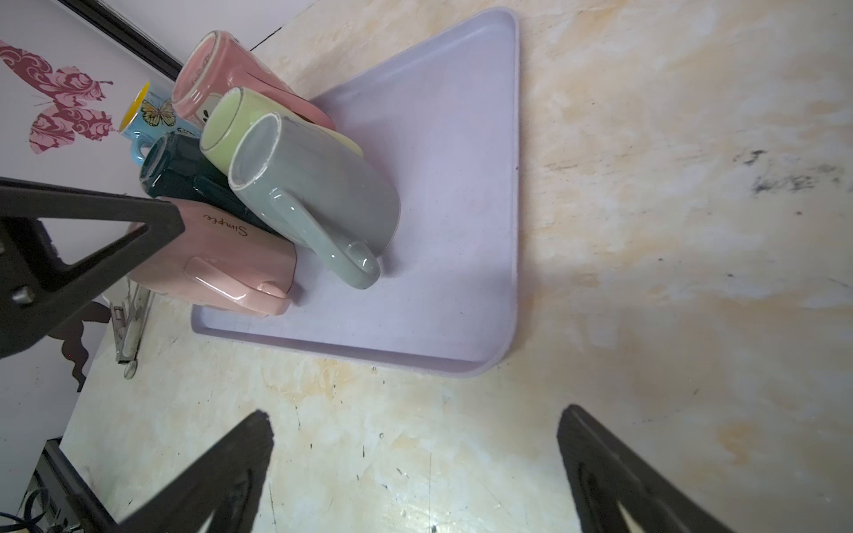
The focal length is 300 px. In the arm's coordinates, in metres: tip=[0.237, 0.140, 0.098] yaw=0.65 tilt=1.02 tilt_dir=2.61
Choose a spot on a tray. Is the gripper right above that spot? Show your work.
Tray: pixel (428, 112)
Going straight down, the gripper lands at: (504, 420)
Gap right in the picture ~ -0.037 m
Gap up in the picture ~ 0.229 m
Picture right, in the arm's axes = (cos(yaw), sin(yaw)) = (cos(0.65), sin(0.65)) = (0.796, 0.605)
Picture up, in the arm's axes = (-sin(yaw), cos(yaw)) = (-0.605, 0.796)
Move = gap right * picture right + gap up * picture up = -0.037 * (0.796, 0.605) + 0.229 * (-0.605, 0.796) = (-0.168, 0.160) m
Goal = tip + move = (0.237, 0.140) + (-0.168, 0.160) = (0.069, 0.300) m
Distance to move = sqrt((-0.168)**2 + 0.160**2) = 0.232 m
Lined up (within 0.02 m)? 0.232 >= 0.02, so no
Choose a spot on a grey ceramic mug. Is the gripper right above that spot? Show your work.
Grey ceramic mug: pixel (312, 189)
Going straight down, the gripper lands at: (504, 420)
Gap right in the picture ~ -0.078 m
Gap up in the picture ~ 0.119 m
Picture right, in the arm's axes = (cos(yaw), sin(yaw)) = (cos(0.65), sin(0.65)) = (0.796, 0.605)
Picture up, in the arm's axes = (-sin(yaw), cos(yaw)) = (-0.605, 0.796)
Move = gap right * picture right + gap up * picture up = -0.078 * (0.796, 0.605) + 0.119 * (-0.605, 0.796) = (-0.134, 0.048) m
Goal = tip + move = (0.237, 0.140) + (-0.134, 0.048) = (0.103, 0.188) m
Distance to move = sqrt((-0.134)**2 + 0.048**2) = 0.142 m
Lined up (within 0.02 m)? 0.142 >= 0.02, so no
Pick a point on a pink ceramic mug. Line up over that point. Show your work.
Pink ceramic mug: pixel (226, 265)
Going straight down, the gripper lands at: (504, 420)
Gap right in the picture ~ -0.191 m
Gap up in the picture ~ 0.101 m
Picture right, in the arm's axes = (cos(yaw), sin(yaw)) = (cos(0.65), sin(0.65)) = (0.796, 0.605)
Picture up, in the arm's axes = (-sin(yaw), cos(yaw)) = (-0.605, 0.796)
Move = gap right * picture right + gap up * picture up = -0.191 * (0.796, 0.605) + 0.101 * (-0.605, 0.796) = (-0.213, -0.035) m
Goal = tip + move = (0.237, 0.140) + (-0.213, -0.035) = (0.024, 0.105) m
Distance to move = sqrt((-0.213)**2 + (-0.035)**2) = 0.216 m
Lined up to begin with (within 0.02 m)? 0.216 >= 0.02, so no
